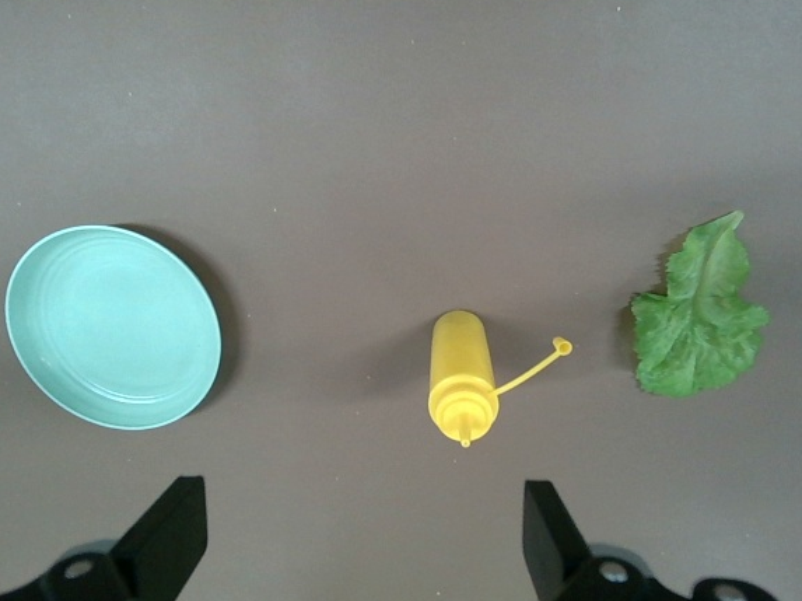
Q1. What is the two-direction offset between the gripper axis and the ruffled green lettuce leaf at (700, 314)? (in m) No need to be exact. Answer in a sentence.
A1. 0.27 m to the right and 0.01 m up should do it.

Q2. Relative to my gripper, is the yellow squeeze bottle at (461, 373) on the left or the right? Tell me briefly.
A2. Hmm, right.

Q3. Estimate the distance between the camera and the ruffled green lettuce leaf at (700, 314). (in m) No need to be exact. Tell me briefly.
A3. 0.47 m or so.

Q4. Question for the scene: gripper goes 0.09 m ahead in its facing direction — is the yellow squeeze bottle at (461, 373) still beyond it?
A4. Yes

